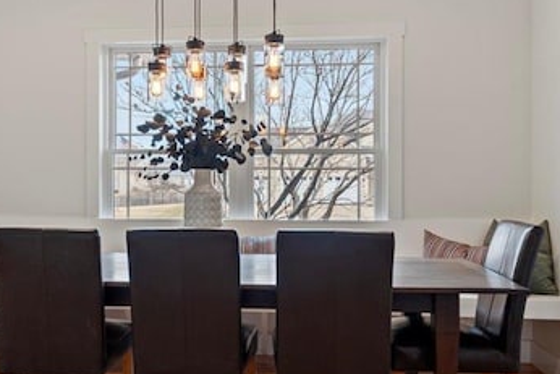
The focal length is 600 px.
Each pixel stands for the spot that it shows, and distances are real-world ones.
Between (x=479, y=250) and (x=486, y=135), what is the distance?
77cm

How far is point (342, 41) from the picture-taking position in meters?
3.96

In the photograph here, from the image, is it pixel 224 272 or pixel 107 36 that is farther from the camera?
pixel 107 36

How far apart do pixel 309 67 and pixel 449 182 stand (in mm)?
1166

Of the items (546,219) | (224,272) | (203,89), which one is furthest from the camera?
(546,219)

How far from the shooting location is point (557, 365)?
3450 mm

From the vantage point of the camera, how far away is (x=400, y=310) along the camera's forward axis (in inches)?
94.1

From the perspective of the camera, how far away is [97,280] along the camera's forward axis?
2.18 m

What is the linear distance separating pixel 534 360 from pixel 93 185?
2.96 metres

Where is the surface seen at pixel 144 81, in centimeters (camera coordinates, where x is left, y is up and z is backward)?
(94, 73, -406)

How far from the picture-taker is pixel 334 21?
3885 millimetres

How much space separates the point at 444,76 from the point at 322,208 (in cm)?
113

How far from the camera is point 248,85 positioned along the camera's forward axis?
13.1 ft

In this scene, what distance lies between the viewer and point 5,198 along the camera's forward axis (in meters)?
3.90

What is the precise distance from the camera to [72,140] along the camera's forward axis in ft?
12.8

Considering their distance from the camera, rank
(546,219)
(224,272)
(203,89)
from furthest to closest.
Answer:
(546,219), (203,89), (224,272)

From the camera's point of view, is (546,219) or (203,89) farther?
(546,219)

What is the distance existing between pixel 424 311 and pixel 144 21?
2629 millimetres

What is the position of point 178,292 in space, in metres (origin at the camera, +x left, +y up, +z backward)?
(0.37, -0.38, -2.15)

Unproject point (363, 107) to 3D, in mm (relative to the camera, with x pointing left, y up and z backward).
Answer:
(-544, 529, -4042)

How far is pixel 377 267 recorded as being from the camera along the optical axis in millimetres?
2134

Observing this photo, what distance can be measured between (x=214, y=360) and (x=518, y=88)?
2728 millimetres

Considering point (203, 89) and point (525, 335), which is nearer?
point (203, 89)
